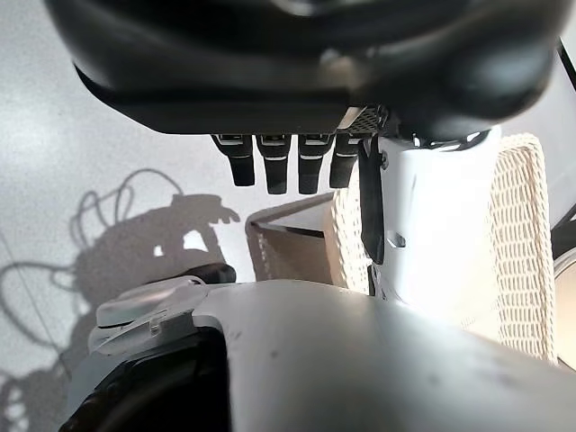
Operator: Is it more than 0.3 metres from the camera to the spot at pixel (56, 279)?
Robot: yes
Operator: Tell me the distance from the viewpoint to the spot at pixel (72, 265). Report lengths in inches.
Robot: Maybe 19.3 inches.
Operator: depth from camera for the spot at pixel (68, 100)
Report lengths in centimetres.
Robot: About 50.4 centimetres from the camera.
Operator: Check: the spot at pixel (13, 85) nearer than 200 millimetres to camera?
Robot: no
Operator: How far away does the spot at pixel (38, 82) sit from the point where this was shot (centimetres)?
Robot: Somewhere near 48.9 centimetres.
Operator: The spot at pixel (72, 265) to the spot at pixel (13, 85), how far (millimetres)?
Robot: 308 millimetres
